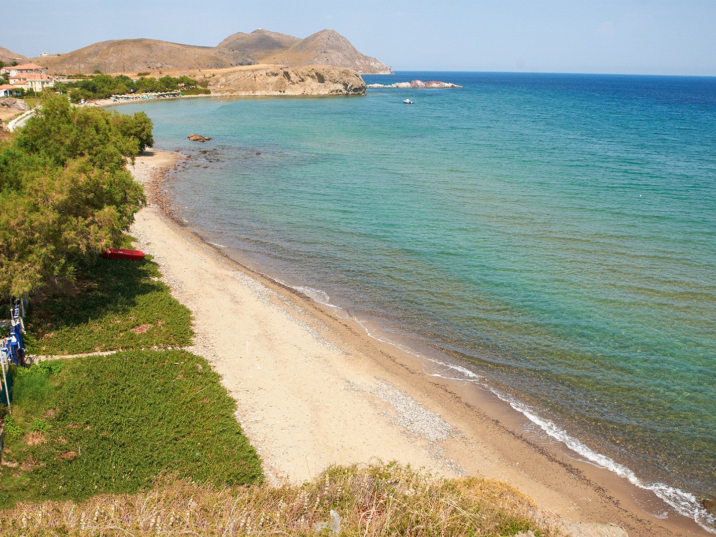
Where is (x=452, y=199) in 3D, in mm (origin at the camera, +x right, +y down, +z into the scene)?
(9009, -6549, 48670)

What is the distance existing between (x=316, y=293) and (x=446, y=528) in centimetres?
2002

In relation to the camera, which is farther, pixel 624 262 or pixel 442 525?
pixel 624 262

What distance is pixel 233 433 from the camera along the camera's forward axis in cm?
1784

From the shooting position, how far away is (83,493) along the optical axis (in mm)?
14786

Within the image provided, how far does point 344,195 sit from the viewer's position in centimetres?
5113

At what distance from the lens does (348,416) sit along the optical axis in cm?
1982

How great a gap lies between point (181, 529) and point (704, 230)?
4259 cm

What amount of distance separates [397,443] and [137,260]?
21410 millimetres

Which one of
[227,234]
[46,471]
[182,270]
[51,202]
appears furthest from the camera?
[227,234]

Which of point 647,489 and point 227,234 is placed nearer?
point 647,489

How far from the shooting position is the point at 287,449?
17.7m

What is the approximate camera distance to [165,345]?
75.8 ft

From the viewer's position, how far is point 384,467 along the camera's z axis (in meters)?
15.2

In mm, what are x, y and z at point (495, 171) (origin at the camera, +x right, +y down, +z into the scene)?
(16124, -11357, 59724)

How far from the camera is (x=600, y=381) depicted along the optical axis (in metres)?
22.2

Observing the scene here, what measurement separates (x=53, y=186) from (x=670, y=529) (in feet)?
87.8

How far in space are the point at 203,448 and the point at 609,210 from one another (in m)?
40.3

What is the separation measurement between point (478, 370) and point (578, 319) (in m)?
7.30

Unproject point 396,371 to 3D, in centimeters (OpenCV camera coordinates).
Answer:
(175, 470, 2332)

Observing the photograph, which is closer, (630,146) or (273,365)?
(273,365)

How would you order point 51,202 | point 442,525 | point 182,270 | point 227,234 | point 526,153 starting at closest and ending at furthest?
point 442,525 < point 51,202 < point 182,270 < point 227,234 < point 526,153

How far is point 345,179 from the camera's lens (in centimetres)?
5769
